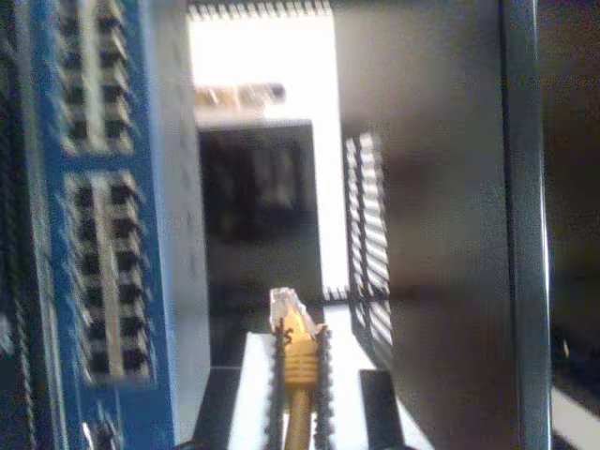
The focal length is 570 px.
Relative to the camera, the spot at [64, 352] sits at a depth of 23.3 cm.
From the lens, the blue switch at [104, 235] is about 23.3 cm away.
Between the spot at [187, 311] and the spot at [399, 71], the nearer to the camera turns out to be the spot at [187, 311].
In terms of distance to the camera, between the spot at [532, 417] and the spot at [271, 142] the larger belongs to the spot at [271, 142].
The estimated depth of the spot at [528, 391] from the camera is 25.3 cm.
The spot at [46, 255] has a depth from the camera of 22.8 cm.
From the blue switch at [104, 235] to the spot at [532, 417] it is 20.0 cm.
The distance of the spot at [46, 255] from the spot at [271, 142] is about 60.3 cm.
